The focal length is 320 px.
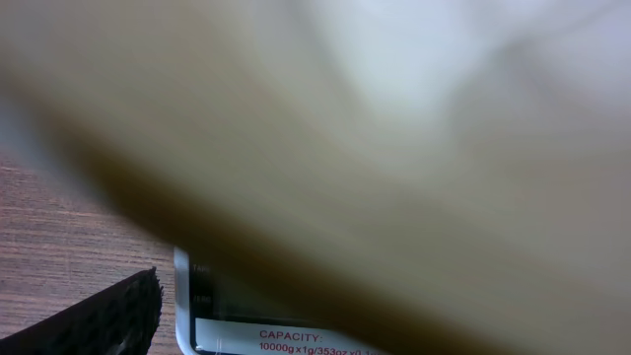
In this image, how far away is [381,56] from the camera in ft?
0.383

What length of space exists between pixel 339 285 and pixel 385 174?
0.153ft

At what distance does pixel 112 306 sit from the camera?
0.244ft

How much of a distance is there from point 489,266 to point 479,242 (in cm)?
1.1

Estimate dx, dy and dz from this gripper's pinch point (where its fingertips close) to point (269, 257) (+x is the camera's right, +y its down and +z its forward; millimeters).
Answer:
(-17, -3, 30)

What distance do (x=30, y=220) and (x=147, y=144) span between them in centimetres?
5.4

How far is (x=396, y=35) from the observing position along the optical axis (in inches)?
4.54

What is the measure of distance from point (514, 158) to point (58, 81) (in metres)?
0.171

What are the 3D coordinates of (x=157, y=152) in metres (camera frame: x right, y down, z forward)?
(-0.058, -0.010, 0.117)

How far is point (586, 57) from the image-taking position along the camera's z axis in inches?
4.45

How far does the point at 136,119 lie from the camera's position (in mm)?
116

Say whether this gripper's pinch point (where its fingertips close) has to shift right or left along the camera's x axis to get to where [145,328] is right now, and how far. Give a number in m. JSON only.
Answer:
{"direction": "left", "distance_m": 0.047}

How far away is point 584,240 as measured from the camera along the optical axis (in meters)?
0.120

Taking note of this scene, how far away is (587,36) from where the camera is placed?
0.368ft

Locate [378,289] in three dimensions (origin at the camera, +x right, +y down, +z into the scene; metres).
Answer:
(0.024, 0.043, 0.125)

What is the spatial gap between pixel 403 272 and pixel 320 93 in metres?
0.076

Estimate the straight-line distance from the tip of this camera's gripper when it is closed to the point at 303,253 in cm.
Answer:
3.1

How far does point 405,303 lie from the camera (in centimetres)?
12.5

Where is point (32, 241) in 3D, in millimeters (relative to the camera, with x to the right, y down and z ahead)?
(-107, 24, 120)

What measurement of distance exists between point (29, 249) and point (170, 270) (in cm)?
5.5

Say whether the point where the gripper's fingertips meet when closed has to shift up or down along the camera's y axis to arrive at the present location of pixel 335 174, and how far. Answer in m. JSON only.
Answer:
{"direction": "up", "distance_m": 0.035}

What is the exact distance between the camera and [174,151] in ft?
0.385
